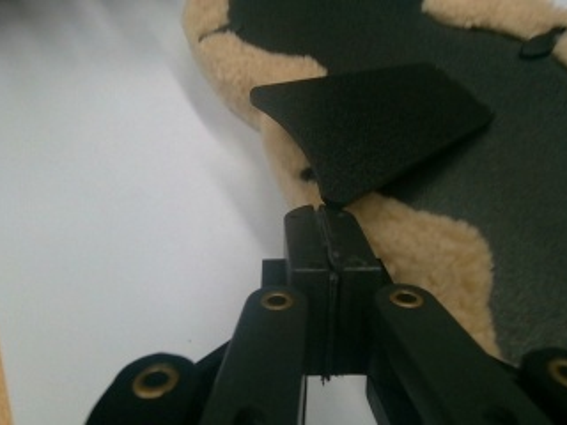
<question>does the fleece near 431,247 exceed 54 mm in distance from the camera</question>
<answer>Yes.</answer>
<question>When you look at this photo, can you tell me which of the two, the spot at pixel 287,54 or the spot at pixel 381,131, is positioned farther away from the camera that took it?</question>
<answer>The spot at pixel 287,54.</answer>
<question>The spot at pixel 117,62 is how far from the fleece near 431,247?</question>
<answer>Around 202 mm.</answer>
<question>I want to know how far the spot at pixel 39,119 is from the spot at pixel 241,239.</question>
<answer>Around 136 mm.</answer>
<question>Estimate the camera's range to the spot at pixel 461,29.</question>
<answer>Around 148 mm.</answer>
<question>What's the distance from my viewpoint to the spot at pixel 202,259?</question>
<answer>Around 151 mm.</answer>
